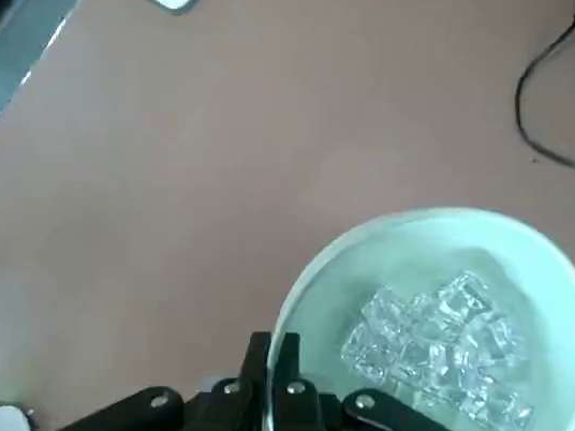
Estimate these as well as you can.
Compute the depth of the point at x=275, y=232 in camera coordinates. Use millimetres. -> About 479 mm
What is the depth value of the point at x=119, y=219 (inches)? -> About 24 in
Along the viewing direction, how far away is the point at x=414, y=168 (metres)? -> About 0.42 m
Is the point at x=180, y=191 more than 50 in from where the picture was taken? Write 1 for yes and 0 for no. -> 0
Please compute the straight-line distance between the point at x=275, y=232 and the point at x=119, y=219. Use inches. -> About 11 in
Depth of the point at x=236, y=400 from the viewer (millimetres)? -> About 104 mm
